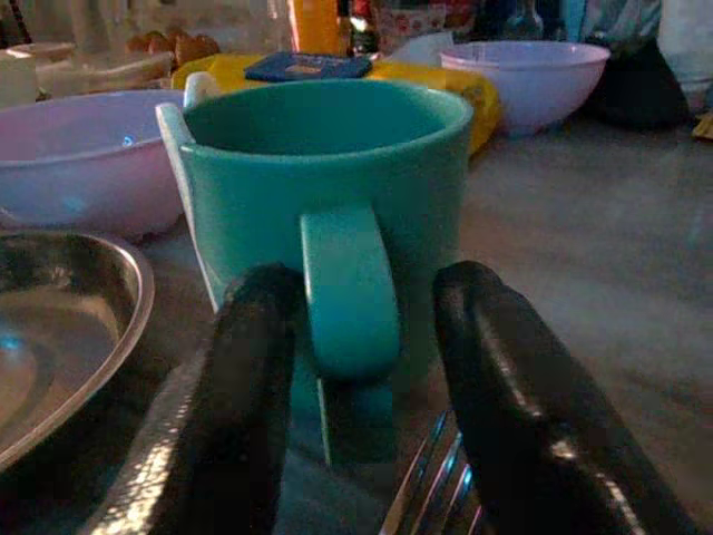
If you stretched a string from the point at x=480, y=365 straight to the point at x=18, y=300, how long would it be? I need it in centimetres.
Approximately 20.9 centimeters
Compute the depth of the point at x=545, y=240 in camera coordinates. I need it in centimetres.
Approximately 23.4 centimeters
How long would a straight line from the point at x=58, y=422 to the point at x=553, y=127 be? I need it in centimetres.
Approximately 38.4 centimeters
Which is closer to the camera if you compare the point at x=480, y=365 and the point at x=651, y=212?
The point at x=480, y=365
